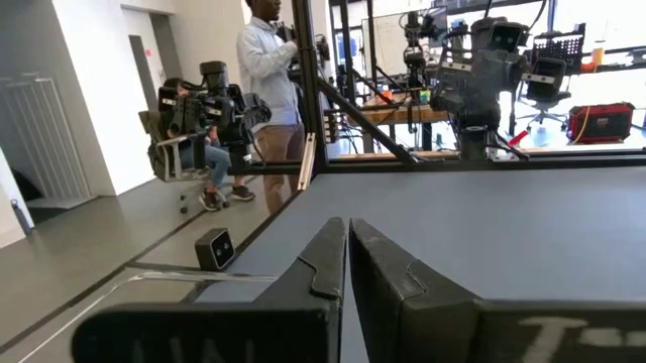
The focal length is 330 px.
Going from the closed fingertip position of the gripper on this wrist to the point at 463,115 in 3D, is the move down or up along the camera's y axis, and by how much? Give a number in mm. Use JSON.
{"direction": "up", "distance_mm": 162}

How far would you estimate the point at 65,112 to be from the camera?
3.815 metres

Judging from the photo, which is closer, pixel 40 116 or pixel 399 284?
pixel 399 284

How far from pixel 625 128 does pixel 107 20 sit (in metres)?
5.842

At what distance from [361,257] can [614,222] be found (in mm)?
579

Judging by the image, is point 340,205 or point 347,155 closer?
point 340,205

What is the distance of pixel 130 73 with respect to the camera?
4.350 meters

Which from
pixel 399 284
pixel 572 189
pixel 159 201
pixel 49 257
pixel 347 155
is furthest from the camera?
pixel 159 201

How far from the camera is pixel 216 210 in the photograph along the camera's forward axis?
2755 millimetres

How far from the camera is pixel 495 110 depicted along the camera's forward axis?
0.669m

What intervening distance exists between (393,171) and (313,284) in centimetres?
79.0

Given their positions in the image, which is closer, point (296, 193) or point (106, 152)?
point (296, 193)

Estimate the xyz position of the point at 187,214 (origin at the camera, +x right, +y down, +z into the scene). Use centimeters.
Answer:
(-125.4, 29.2, 308.4)

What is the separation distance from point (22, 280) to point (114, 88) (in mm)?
2620

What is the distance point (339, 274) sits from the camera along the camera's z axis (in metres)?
0.070

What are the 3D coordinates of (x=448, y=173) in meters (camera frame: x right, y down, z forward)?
(0.296, -0.021, 0.768)

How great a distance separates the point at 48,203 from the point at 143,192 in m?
1.155

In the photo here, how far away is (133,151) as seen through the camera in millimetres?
4323

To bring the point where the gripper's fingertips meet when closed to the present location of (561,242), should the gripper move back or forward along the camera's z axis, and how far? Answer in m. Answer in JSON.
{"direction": "forward", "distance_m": 0.337}

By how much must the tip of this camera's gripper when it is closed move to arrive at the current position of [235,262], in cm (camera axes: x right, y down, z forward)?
(-14.1, 10.3, 39.5)

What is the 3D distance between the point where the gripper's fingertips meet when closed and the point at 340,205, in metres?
0.566

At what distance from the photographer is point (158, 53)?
15.930 feet

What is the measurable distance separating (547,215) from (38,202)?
5.308 metres

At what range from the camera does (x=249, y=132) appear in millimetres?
1019

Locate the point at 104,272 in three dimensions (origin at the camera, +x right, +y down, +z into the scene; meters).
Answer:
(-1.542, 0.638, 2.327)

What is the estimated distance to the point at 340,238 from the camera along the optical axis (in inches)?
3.49

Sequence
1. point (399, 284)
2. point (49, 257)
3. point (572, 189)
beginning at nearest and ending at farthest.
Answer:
point (399, 284) → point (572, 189) → point (49, 257)
